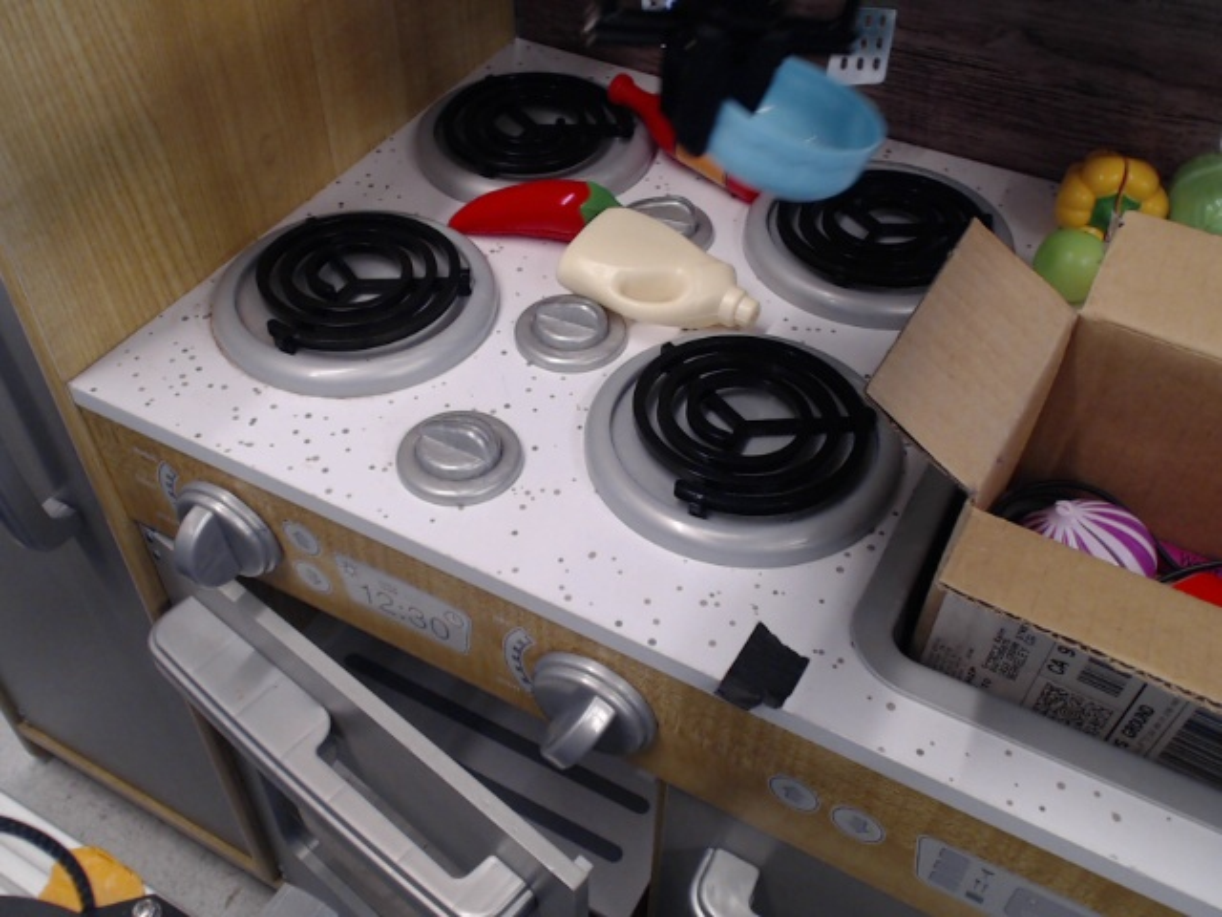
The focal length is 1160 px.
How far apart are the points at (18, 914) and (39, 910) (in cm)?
0.5
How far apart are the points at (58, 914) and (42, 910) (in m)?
0.004
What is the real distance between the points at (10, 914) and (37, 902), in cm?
0.6
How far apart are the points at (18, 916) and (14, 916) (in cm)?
0.1
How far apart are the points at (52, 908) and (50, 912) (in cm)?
0.1
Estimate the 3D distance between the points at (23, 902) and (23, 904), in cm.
0.0
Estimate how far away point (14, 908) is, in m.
0.268
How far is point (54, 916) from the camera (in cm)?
26.7
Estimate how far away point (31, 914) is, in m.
0.267
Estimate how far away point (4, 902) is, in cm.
26.9
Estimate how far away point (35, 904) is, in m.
0.269
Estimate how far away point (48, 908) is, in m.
0.268
